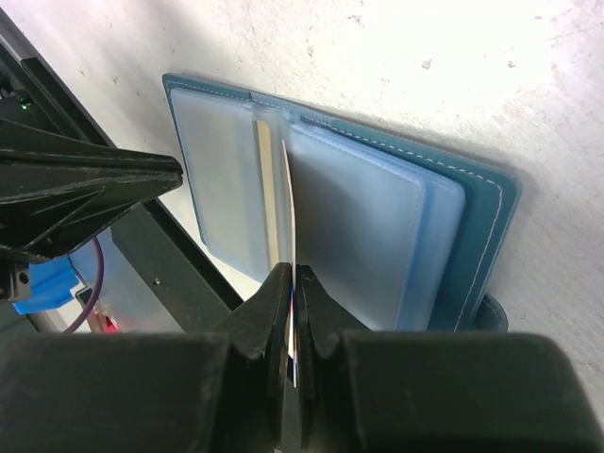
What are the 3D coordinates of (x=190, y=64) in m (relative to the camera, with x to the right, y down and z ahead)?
(-0.049, -0.072, 0.165)

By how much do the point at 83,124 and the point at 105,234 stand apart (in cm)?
16.8

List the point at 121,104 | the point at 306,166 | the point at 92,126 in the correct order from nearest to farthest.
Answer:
1. the point at 306,166
2. the point at 121,104
3. the point at 92,126

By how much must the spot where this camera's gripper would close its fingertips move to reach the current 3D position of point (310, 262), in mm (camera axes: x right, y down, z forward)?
(8, -2, 21)

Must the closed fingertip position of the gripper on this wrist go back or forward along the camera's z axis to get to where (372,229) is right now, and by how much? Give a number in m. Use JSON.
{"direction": "back", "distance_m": 0.019}

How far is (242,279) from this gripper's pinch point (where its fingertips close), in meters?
0.10

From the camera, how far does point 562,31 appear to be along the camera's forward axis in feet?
0.24

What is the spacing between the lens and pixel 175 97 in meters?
0.17

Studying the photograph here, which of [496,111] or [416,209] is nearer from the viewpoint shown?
[496,111]

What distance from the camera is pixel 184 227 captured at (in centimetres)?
26.1

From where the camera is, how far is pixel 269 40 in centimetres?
12.8

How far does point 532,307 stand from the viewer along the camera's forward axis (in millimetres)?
108

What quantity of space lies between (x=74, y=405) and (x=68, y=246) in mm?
193

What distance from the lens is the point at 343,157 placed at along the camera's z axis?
125 mm

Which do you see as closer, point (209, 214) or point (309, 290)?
point (309, 290)

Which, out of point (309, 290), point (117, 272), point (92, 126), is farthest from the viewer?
point (117, 272)

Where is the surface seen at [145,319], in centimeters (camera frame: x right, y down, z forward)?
(-21.4, 13.1, 51.4)

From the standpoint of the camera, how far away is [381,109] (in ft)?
0.37

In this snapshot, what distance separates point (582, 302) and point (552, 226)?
2.4 centimetres

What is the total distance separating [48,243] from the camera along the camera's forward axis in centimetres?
18.5

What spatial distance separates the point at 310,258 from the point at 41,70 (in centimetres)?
30.0

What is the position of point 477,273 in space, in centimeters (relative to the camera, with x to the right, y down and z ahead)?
(5.4, 1.5, 11.2)

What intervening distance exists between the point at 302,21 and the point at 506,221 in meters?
0.09

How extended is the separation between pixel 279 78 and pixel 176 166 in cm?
8.7

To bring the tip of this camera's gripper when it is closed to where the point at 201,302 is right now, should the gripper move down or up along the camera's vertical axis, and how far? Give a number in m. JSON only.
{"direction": "down", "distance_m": 0.046}

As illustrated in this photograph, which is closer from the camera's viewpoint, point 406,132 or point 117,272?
point 406,132

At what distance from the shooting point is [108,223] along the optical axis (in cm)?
19.8
